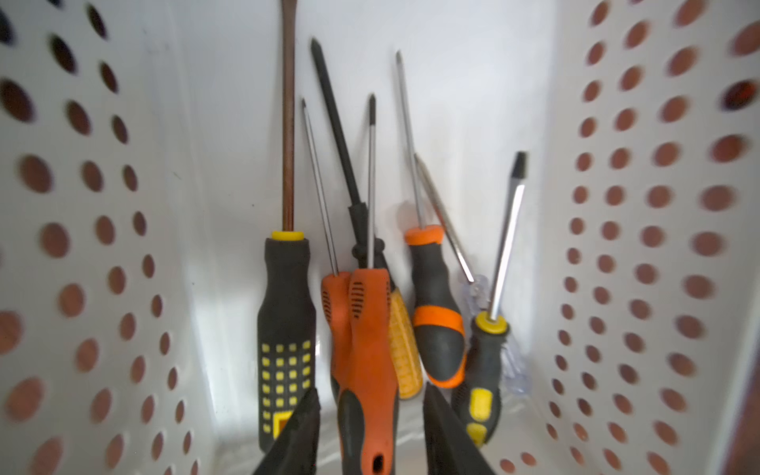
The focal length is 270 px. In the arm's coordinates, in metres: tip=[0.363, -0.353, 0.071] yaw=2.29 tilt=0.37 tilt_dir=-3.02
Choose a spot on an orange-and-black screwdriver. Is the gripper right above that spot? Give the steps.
Orange-and-black screwdriver: pixel (370, 329)
Going straight down, the gripper lands at: (364, 372)
Offset right in the image: about 0.004 m
Offset up in the image: about 0.014 m
Image right, in the arm's axes = (cos(yaw), sin(yaw)) = (cos(2.29), sin(2.29)) = (-0.659, 0.752)
Image up, in the arm's axes = (-sin(yaw), cos(yaw)) = (-0.752, -0.659)
Move = offset right * image right + offset up * image up = 0.004 * (-0.659, 0.752) + 0.014 * (-0.752, -0.659) = (-0.013, -0.006) m
Goal = tip + move = (0.363, -0.353) + (-0.013, -0.006) = (0.350, -0.359) m
Length of the move = sqrt((-0.013)^2 + (-0.006)^2) = 0.014 m
Lined up (within 0.02 m)? 0.014 < 0.02, so yes
